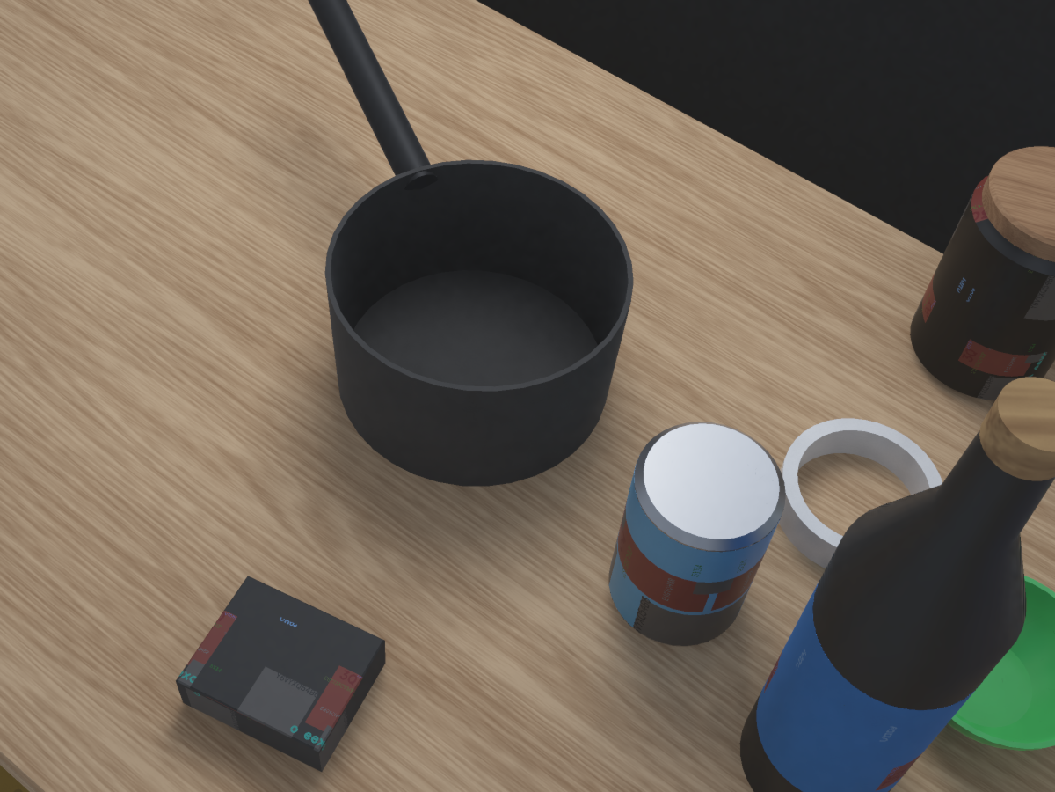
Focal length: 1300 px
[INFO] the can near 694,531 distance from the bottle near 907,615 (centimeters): 14.1
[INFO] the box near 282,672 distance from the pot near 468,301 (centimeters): 28.0
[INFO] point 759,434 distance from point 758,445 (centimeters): 14.3
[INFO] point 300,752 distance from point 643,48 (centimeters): 82.3
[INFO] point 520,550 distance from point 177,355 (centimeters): 24.3
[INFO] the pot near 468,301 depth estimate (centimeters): 82.3
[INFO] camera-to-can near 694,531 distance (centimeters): 61.1
